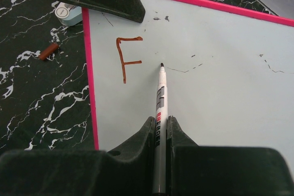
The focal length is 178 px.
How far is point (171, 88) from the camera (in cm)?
21.8
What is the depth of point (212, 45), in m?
0.188
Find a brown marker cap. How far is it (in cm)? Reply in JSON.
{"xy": [48, 51], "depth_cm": 34.8}
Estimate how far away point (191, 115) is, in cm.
24.6
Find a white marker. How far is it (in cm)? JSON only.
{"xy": [161, 94], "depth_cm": 15.8}
